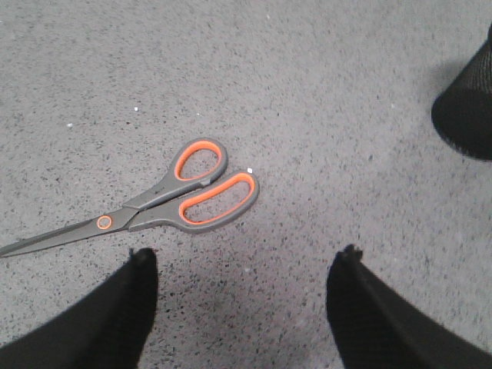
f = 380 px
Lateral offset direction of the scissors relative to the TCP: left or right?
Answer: left
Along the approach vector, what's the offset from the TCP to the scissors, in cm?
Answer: 17.0
